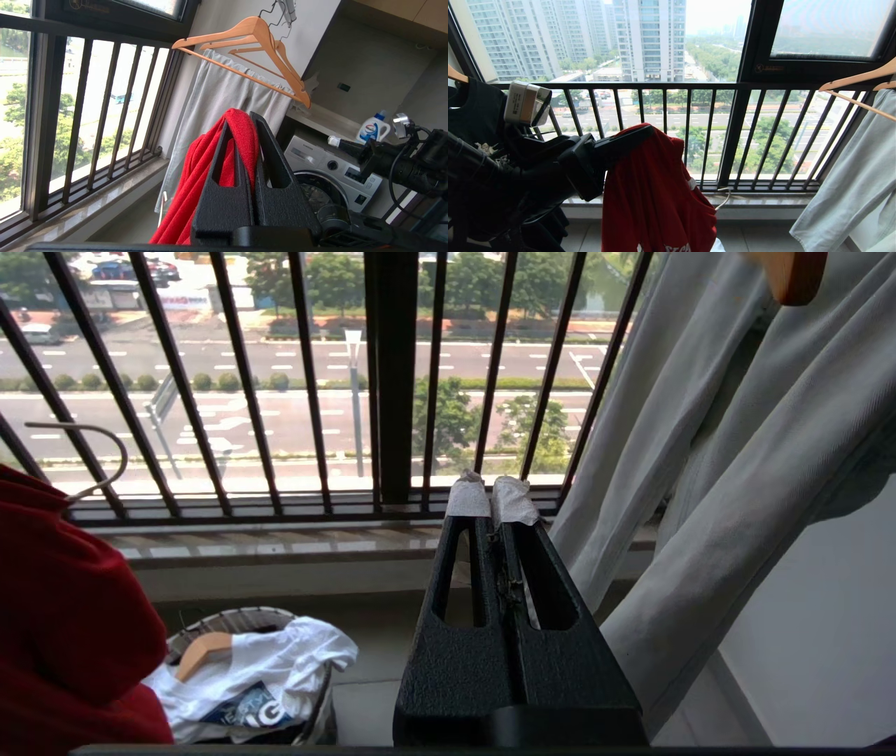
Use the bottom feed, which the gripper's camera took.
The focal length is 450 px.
How far is point column 162, row 685 from where the picture was taken?
=> 756 mm
